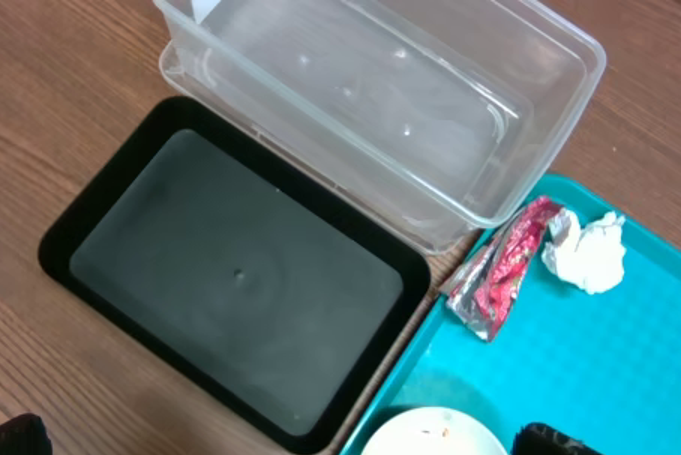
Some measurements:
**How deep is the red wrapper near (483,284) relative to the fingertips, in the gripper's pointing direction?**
That'd be 28.7 centimetres.

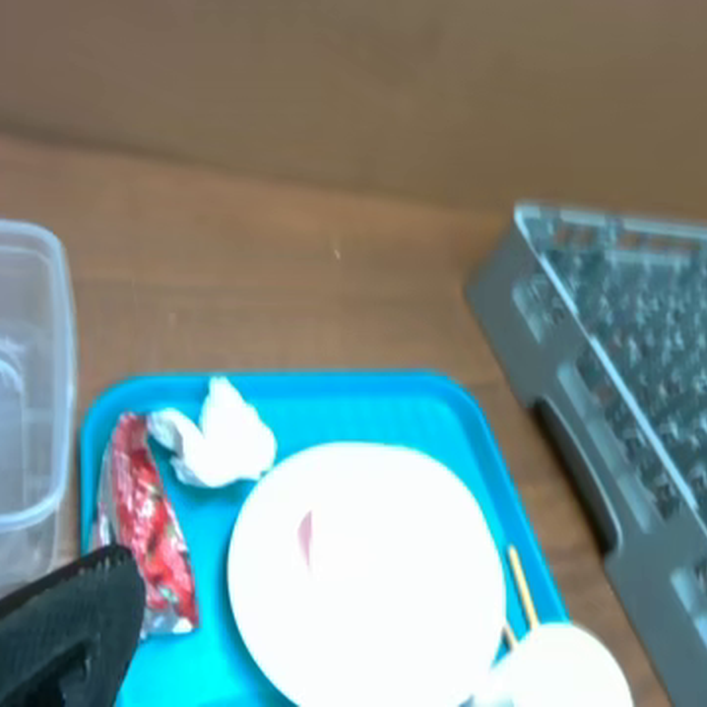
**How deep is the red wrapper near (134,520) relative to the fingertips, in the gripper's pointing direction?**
That'd be 21.1 centimetres.

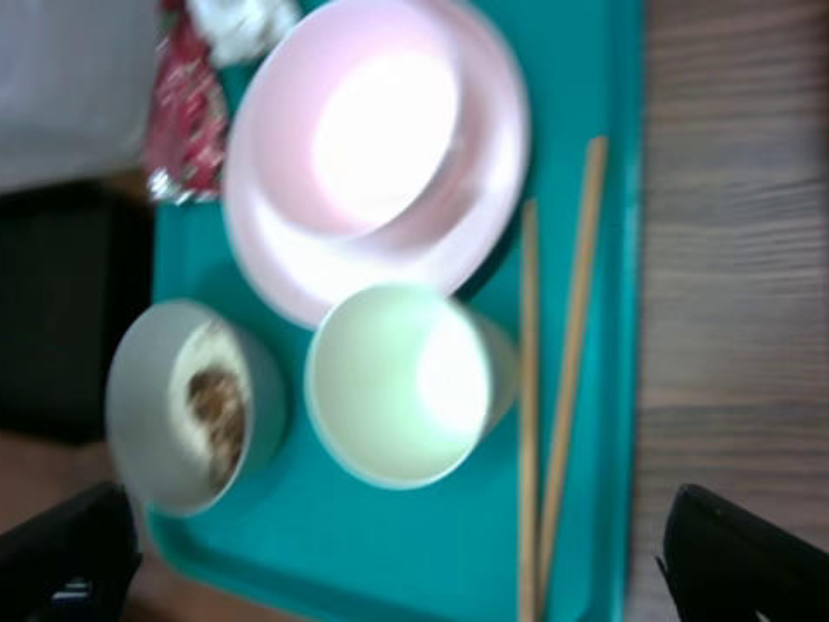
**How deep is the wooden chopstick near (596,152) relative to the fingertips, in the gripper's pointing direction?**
That'd be 19.2 centimetres.

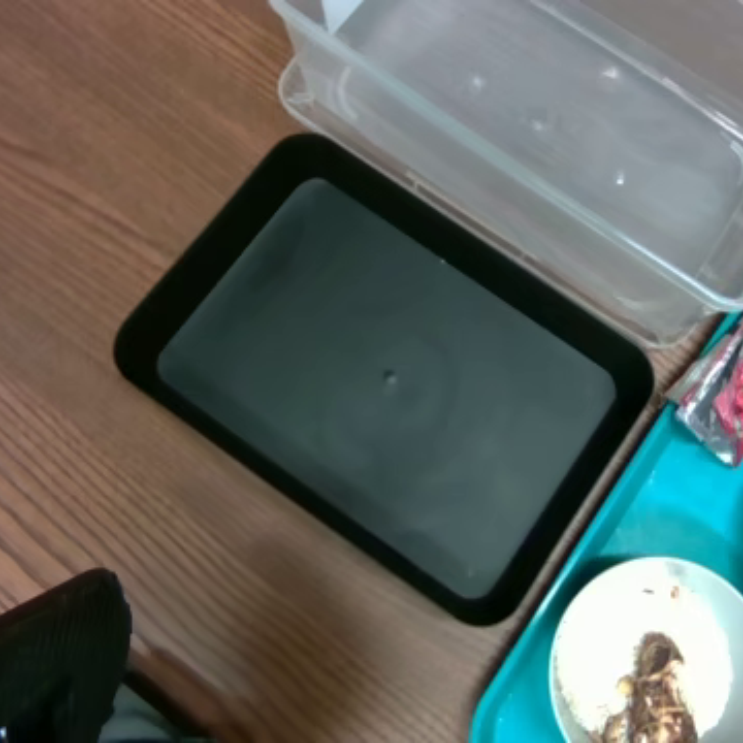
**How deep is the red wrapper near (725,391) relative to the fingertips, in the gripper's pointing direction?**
That'd be 28.5 centimetres.

